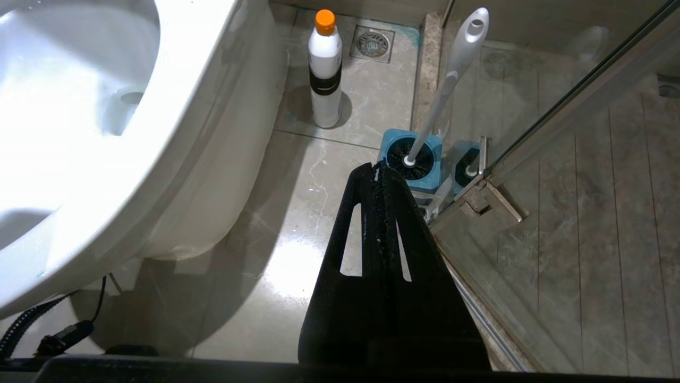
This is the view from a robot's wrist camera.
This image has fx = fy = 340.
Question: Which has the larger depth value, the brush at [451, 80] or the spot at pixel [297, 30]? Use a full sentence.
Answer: For the brush at [451, 80] versus the spot at pixel [297, 30], the deeper object is the spot at pixel [297, 30].

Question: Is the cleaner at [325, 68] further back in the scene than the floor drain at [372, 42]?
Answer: No

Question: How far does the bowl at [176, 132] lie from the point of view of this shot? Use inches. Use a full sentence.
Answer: The z-distance from the camera to the bowl at [176, 132] is 12.9 inches.

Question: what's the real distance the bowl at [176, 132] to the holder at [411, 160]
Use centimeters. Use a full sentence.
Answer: Measured in 3D, the distance from the bowl at [176, 132] to the holder at [411, 160] is 37.1 centimeters.

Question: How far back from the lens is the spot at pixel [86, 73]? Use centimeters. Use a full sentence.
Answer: Seen from the camera, the spot at pixel [86, 73] lies at a depth of 50.4 centimeters.

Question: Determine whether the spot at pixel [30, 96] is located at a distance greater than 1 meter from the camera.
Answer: No

